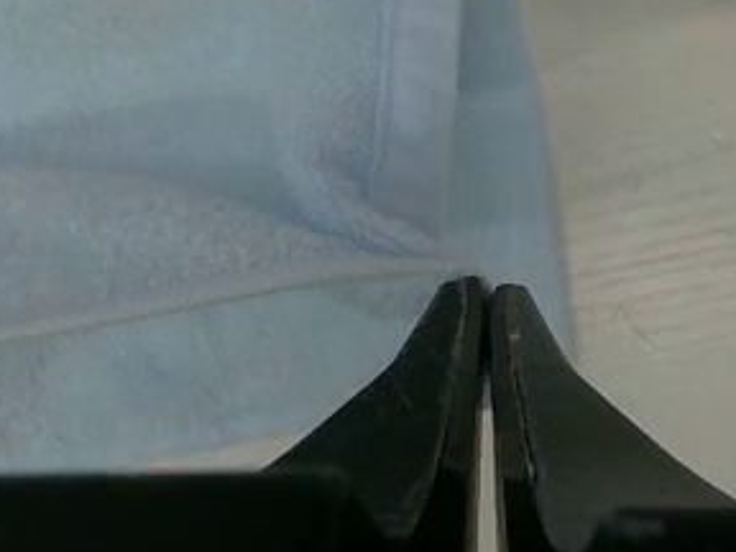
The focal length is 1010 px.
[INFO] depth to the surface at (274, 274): 0.263 metres
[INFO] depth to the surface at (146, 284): 0.269 metres
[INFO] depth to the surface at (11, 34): 0.259 metres
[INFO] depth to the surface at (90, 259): 0.269 metres
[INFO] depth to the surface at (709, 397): 0.261 metres
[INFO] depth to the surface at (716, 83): 0.241 metres
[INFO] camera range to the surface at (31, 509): 0.036 metres
